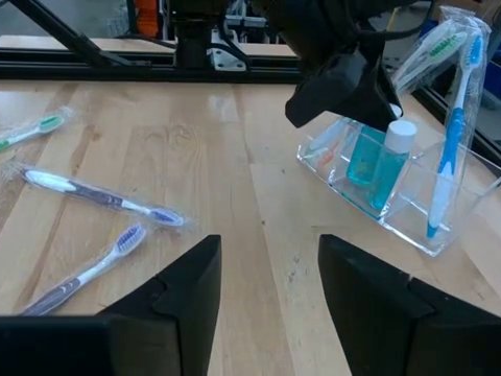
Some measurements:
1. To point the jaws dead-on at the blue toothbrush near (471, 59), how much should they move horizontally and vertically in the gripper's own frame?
Right 7.3 in, up 2.4 in
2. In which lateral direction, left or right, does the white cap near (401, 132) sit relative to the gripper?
Right
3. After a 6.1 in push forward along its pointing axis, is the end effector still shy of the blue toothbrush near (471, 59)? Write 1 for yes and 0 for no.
1
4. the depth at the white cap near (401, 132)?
Roughly 11.1 in
